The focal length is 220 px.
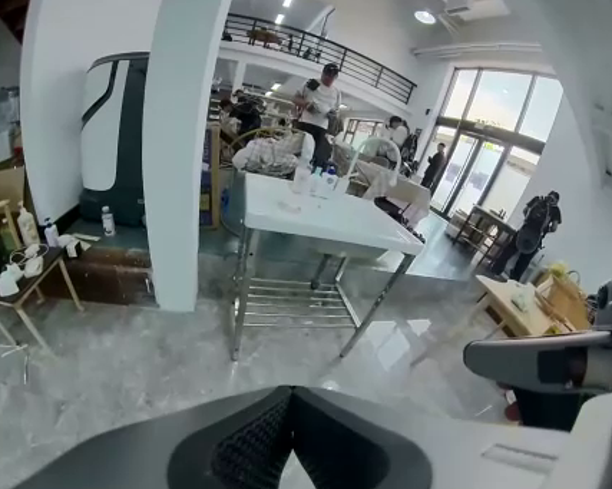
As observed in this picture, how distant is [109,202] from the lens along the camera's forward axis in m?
1.082

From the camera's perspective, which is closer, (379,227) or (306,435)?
(306,435)

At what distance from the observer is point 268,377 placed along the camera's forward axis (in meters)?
0.948

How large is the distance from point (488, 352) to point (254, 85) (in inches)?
274.19

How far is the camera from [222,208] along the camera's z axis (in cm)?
176.2

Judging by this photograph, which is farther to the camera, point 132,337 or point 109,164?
point 109,164

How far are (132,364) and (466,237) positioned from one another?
491.9cm

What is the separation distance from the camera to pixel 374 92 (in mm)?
5994

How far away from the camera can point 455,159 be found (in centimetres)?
541.9

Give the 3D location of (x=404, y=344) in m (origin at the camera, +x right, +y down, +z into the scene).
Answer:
(0.767, 0.739, 1.465)

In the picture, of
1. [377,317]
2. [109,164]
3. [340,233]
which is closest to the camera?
[340,233]

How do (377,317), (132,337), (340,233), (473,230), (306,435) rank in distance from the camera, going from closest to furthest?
1. (306,435)
2. (340,233)
3. (132,337)
4. (377,317)
5. (473,230)

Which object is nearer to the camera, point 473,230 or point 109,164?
point 109,164

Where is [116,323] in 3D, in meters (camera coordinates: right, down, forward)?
(-1.055, 0.402, 0.900)

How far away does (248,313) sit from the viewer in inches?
47.97

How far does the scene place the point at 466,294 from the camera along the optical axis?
7.795ft

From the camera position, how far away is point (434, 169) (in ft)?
16.833

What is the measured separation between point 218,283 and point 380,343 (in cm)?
120.2

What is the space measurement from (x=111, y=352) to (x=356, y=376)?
1360mm

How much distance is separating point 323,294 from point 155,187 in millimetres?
1225

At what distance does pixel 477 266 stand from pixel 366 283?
2838 mm

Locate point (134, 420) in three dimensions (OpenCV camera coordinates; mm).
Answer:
(-710, 701, 548)

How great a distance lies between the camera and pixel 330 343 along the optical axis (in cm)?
127.4
